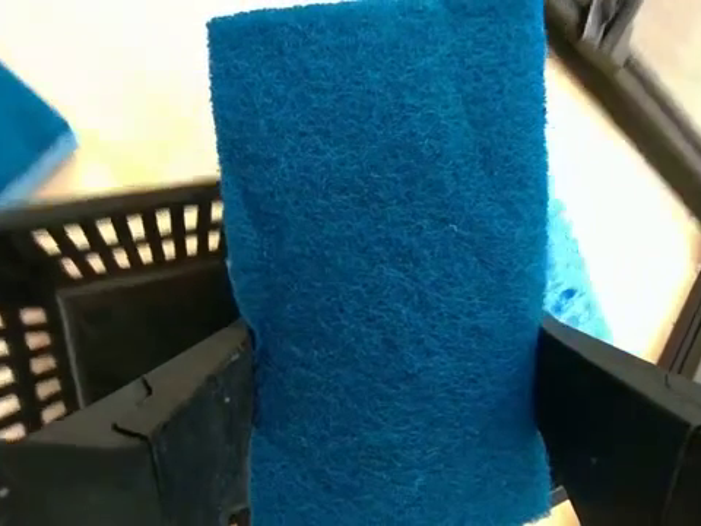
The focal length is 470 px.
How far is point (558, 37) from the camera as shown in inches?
9.03

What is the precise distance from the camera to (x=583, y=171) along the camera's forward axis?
23.5 centimetres

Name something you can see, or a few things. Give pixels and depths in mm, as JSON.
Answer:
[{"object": "blue sponge", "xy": [378, 278], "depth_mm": 84}]

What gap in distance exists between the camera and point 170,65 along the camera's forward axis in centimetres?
17.0

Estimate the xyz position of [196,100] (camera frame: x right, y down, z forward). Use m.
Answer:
(-0.056, -0.059, 0.172)

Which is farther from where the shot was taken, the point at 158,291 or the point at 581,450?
the point at 158,291

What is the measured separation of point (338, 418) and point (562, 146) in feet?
0.65

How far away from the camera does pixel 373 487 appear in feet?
0.30

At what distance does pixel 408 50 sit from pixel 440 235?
0.03 metres

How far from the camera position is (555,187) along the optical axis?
0.746 feet

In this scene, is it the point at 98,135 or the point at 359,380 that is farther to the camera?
the point at 98,135

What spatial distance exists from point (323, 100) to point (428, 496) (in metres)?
0.07

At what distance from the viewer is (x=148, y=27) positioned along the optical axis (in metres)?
0.17

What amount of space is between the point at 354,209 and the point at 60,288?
0.12 m

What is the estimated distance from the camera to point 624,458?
71 millimetres

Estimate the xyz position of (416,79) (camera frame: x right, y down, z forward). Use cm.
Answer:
(1.1, -3.0, 7.8)

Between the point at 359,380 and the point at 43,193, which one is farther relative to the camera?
the point at 43,193

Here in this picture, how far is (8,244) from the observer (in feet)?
0.38
